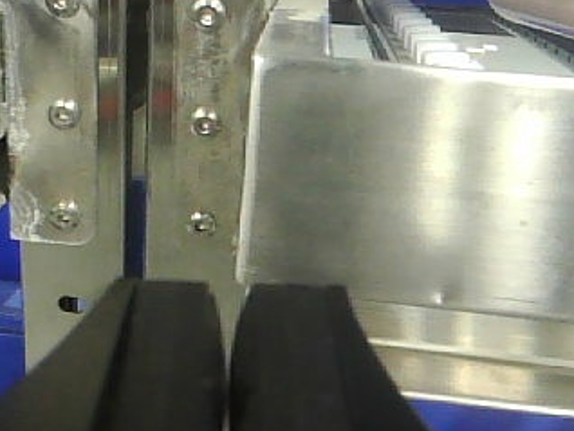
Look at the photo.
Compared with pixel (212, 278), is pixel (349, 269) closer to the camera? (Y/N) Y
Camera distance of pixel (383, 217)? Roughly 0.249 m from the viewpoint.
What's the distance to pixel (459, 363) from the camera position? It's about 0.275 m away.
